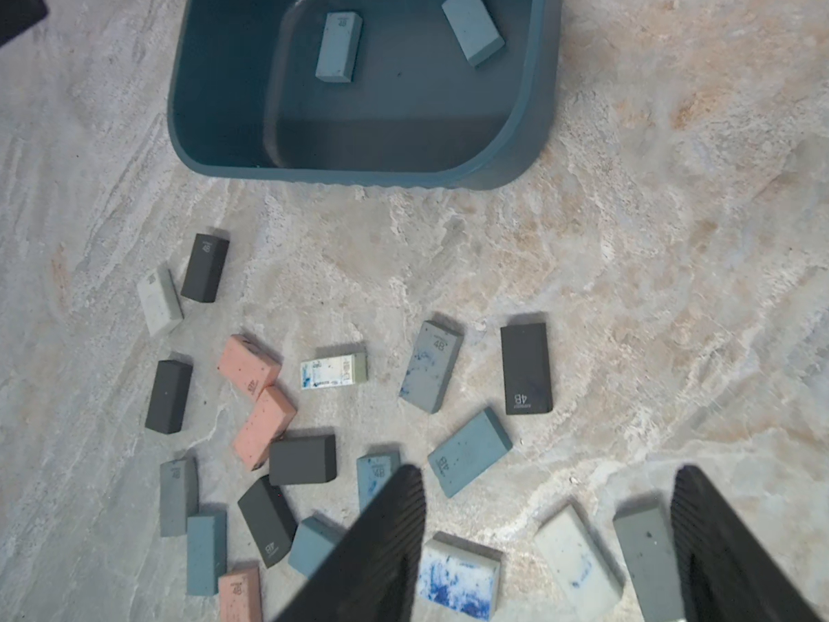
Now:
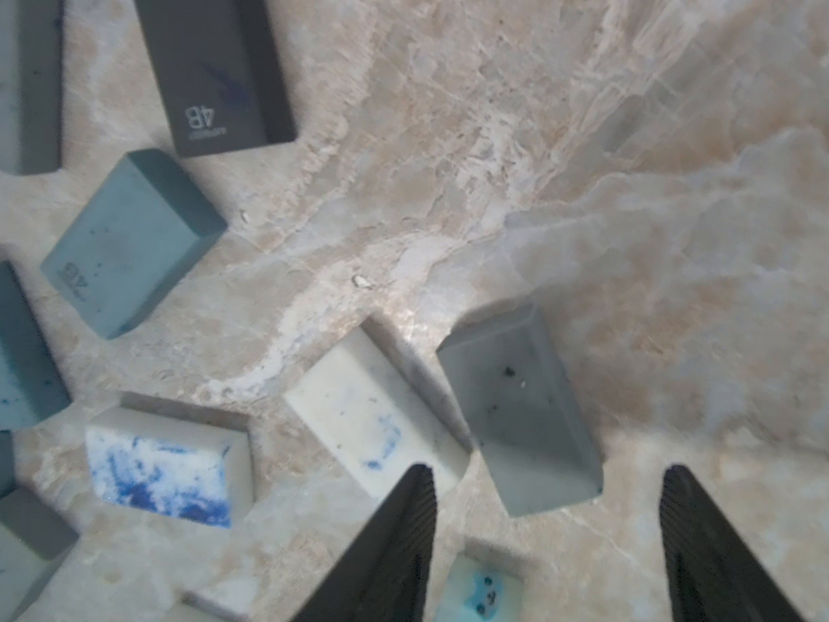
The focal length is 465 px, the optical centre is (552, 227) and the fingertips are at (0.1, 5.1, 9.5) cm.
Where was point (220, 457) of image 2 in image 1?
[492, 572]
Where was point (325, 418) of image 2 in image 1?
[552, 553]
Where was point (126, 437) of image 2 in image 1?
[443, 555]
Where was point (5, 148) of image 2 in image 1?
[429, 401]
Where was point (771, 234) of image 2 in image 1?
[771, 476]
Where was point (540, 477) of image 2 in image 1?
[663, 600]
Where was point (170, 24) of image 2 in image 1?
[515, 361]
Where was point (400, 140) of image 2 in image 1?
[599, 414]
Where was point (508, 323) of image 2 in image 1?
[646, 510]
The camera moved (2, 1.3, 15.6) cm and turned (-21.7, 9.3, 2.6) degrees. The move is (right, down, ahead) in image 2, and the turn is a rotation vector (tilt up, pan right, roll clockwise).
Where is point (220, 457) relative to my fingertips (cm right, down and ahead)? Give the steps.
Same point in image 1: (492, 572)
Lens distortion: small
Without the rotation = (492, 572) rotated by (21.7, -9.3, -2.6) degrees = (440, 359)
Disparity in x = 440 - 220 = 220 px
Pixels from centre = 440 - 552 = -112 px
Depth = (focal length * move right - pixels from centre * move ahead) / disparity = (465 * 2 - (-112) * 15.6) / 220 = (930 - (-1747.2)) / 220 = 2677.2 / 220 = 12.2 cm
Right of the camera ~ -8.7 cm
Down from the camera ~ 5.6 cm
Offset = (right, down, depth) - fingertips = (-8.7, 5.6, 12.2) - (0.1, 5.1, 9.5) = (-8.8, 0.5, 2.7) cm
Between the fingers? no
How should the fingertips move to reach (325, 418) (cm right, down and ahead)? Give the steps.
Same point in image 1: (552, 553)
Lens distortion: small
Without the rotation = (552, 553) rotated by (21.7, -9.3, -2.6) degrees = (490, 340)
Disparity in x = 490 - 325 = 165 px
Pixels from centre = 490 - 552 = -62 px
Depth = (focal length * move right - pixels from centre * move ahead) / disparity = (465 * 2 - (-62) * 15.6) / 165 = (930 - (-967.2)) / 165 = 1897.2 / 165 = 11.5 cm
Right of the camera ~ -5.6 cm
Down from the camera ~ 4.4 cm
Offset = (right, down, depth) - fingertips = (-5.6, 4.4, 11.5) - (0.1, 5.1, 9.5) = (-5.7, -0.7, 2.0) cm
Between the fingers? no
